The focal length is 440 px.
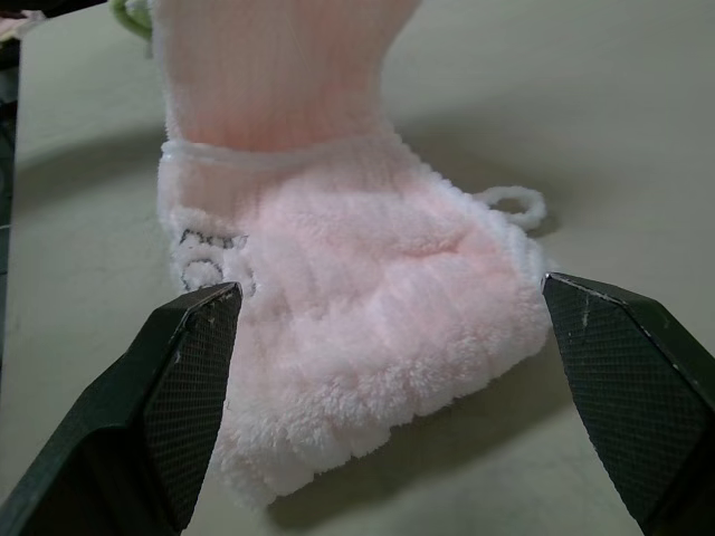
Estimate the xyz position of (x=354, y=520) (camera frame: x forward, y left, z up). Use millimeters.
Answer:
(127, 0, -74)

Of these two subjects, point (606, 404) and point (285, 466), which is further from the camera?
point (285, 466)

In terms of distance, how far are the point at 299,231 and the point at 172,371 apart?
0.119 metres

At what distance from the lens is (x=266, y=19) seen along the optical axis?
18.8cm

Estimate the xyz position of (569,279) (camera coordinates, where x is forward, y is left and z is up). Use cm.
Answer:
(9.3, -4.6, -0.3)

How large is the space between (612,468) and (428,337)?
0.212 feet

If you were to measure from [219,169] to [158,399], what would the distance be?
6.24 inches

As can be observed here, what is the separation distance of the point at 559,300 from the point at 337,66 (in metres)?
0.168

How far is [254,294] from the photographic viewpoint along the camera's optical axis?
0.157 meters

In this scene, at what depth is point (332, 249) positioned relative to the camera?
0.559ft

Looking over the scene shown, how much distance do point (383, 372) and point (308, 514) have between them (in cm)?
4.7

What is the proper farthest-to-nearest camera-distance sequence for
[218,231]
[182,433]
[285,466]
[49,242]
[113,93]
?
[113,93]
[49,242]
[218,231]
[285,466]
[182,433]

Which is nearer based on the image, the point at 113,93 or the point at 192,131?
the point at 192,131

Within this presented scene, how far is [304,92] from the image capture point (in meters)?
0.216

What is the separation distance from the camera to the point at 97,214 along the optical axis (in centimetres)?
26.6

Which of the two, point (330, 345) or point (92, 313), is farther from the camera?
point (92, 313)

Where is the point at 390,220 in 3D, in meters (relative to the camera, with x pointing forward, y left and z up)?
(0.174, -0.015, 0.018)

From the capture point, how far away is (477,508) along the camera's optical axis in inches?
4.91

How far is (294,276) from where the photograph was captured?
0.529 ft

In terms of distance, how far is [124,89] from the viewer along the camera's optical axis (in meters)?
0.408

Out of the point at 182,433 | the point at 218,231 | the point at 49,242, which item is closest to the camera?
the point at 182,433

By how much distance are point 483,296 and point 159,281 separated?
0.506 feet

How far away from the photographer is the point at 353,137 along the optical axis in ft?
0.742
